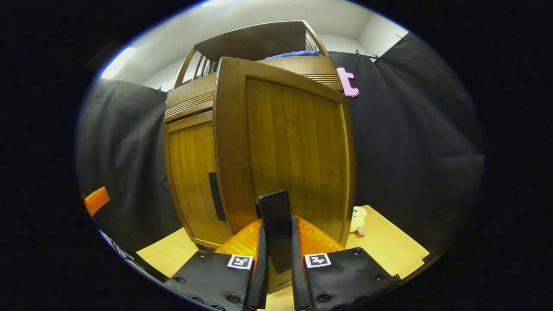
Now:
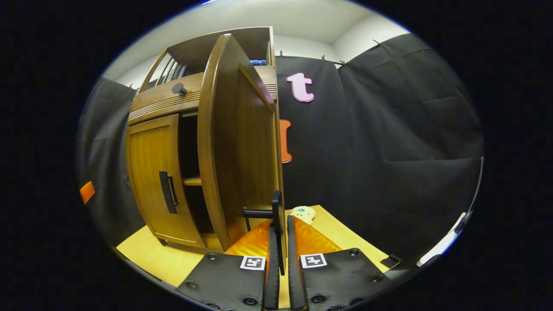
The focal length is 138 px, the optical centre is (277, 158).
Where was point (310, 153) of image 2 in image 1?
[363, 150]
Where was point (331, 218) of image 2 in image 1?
[381, 218]
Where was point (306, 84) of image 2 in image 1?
[349, 79]
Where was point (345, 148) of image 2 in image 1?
[394, 145]
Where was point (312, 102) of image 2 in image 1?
[358, 96]
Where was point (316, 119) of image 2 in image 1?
[365, 114]
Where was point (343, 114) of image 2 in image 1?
[389, 108]
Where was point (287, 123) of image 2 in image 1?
hidden
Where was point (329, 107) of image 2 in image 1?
[376, 101]
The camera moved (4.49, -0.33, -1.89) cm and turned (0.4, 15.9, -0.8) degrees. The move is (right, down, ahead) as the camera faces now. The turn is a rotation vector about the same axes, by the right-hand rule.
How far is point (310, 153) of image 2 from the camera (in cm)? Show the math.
In image 1: (363, 150)
Lens distortion: too large to triangulate
Depth ~ 46.3 cm
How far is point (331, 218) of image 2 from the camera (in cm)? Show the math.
In image 1: (381, 218)
Lens distortion: too large to triangulate
Depth ~ 35.5 cm
